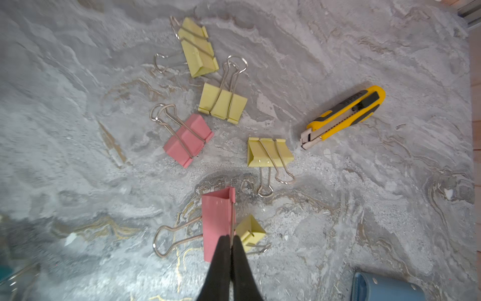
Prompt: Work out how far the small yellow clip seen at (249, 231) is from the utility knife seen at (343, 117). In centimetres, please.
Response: 19.1 cm

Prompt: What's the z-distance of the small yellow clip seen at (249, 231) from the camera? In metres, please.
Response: 0.180 m

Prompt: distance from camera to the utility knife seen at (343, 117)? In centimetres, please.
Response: 23.3 cm

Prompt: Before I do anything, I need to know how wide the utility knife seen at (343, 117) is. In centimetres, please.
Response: 3.3 cm

